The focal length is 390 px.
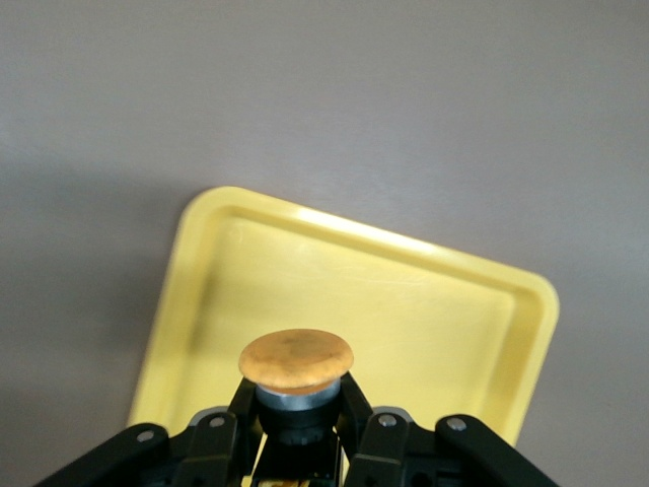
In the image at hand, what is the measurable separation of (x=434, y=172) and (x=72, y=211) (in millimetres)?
301

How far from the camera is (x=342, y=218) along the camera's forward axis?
1.046ft

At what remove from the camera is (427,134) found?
342mm

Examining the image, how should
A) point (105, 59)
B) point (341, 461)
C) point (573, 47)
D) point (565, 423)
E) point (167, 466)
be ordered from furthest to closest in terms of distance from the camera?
point (565, 423) > point (573, 47) > point (105, 59) > point (341, 461) > point (167, 466)

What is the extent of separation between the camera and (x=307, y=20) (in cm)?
31.7

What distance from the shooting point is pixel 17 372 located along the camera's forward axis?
314 mm

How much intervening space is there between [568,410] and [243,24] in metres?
0.473

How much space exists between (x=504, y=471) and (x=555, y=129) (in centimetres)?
35.5

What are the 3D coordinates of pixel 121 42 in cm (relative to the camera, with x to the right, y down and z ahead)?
(-15.8, -15.6, 29.8)

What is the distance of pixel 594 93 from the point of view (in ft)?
1.186

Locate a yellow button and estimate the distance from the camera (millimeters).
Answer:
(297, 364), 122 millimeters

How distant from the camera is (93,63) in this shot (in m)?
0.297

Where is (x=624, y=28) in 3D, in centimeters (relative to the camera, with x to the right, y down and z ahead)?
(27.3, -19.9, 35.8)

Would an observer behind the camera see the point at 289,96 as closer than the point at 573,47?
Yes

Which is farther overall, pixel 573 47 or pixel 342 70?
pixel 573 47

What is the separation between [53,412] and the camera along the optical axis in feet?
1.056

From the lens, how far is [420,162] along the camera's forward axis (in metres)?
0.344

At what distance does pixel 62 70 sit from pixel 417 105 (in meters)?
0.282
